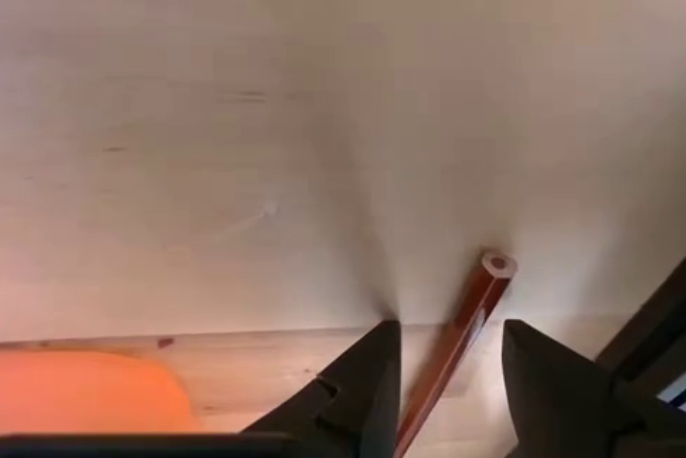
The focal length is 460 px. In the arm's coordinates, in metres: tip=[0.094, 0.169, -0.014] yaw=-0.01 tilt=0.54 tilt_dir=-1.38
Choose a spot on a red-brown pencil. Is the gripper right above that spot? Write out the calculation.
Red-brown pencil: pixel (462, 333)
Where the gripper would land: (454, 321)
Offset right in the picture ~ 0.002 m
Offset up in the picture ~ -0.005 m
Picture right, in the arm's axes = (cos(yaw), sin(yaw)) = (cos(-0.01), sin(-0.01)) = (1.000, -0.010)
Picture up, in the arm's axes = (-sin(yaw), cos(yaw)) = (0.010, 1.000)
Move = offset right * picture right + offset up * picture up = 0.002 * (1.000, -0.010) + (-0.005) * (0.010, 1.000) = (0.002, -0.005) m
New position = tip + move = (0.094, 0.169) + (0.002, -0.005) = (0.096, 0.164) m
Distance to move = sqrt(0.002**2 + (-0.005)**2) = 0.005 m
Lined up (within 0.02 m)? 0.005 < 0.02, so yes
